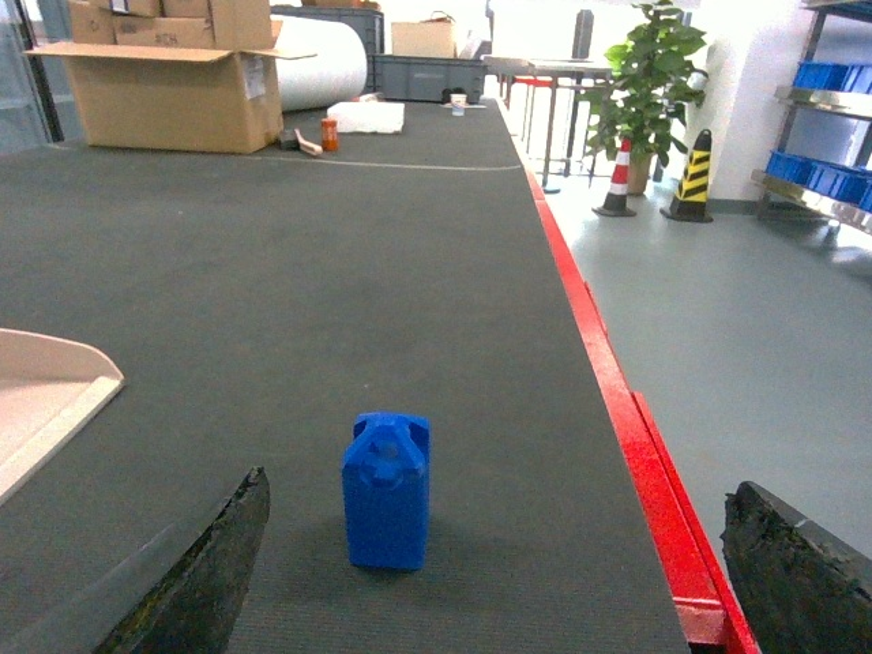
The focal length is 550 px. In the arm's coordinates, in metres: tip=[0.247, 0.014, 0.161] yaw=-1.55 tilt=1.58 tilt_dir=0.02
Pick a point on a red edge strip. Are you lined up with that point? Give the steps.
Red edge strip: pixel (641, 451)
Where the gripper would land if lowered vertically: below the image
Gap right in the image ~ 0.150 m
Gap up in the image ~ 0.266 m
Image right, in the arm's axes = (cos(yaw), sin(yaw)) = (cos(-1.55), sin(-1.55)) = (0.021, -1.000)
Image up, in the arm's axes = (-sin(yaw), cos(yaw)) = (1.000, 0.021)
Move = gap right * image right + gap up * image up = 0.150 * (0.021, -1.000) + 0.266 * (1.000, 0.021) = (0.269, -0.144) m
New position = tip + move = (0.247, 0.014) + (0.269, -0.144) = (0.516, -0.130) m
Distance to move = sqrt(0.269**2 + (-0.144)**2) = 0.305 m
Lined up (within 0.02 m)? 0.305 >= 0.02, so no
